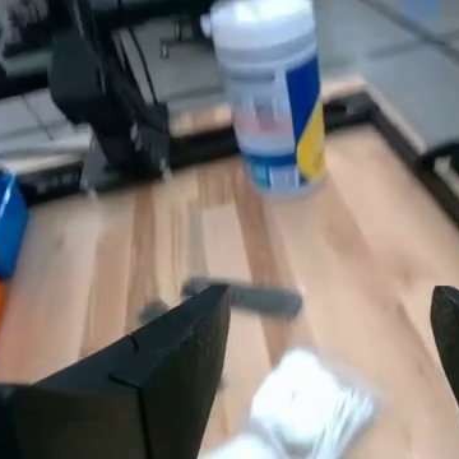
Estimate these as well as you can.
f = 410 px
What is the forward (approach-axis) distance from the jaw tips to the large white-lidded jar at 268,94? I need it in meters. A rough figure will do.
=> 0.35 meters
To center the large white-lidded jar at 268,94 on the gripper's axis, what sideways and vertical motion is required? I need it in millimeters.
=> left by 35 millimeters / up by 37 millimeters
